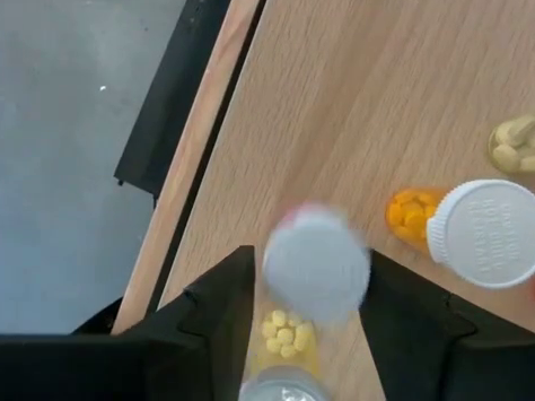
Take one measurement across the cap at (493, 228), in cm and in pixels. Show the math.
Real span ≈ 2.5 cm
Opposite edges: (464, 278), (518, 186)
Apparent span = sqrt((518 - 464)^2 + (278 - 186)^2) = 107 px
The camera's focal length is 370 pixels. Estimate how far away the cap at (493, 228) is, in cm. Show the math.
Depth = focal length * real span / apparent span = 370 * 2.5 / 107 = 8.6 cm
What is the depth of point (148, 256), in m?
0.155
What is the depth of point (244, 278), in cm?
8.3
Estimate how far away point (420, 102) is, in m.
0.144
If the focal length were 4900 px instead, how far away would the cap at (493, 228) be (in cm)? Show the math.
Depth = focal length * real span / apparent span = 4900 * 2.5 / 107 = 114.5 cm
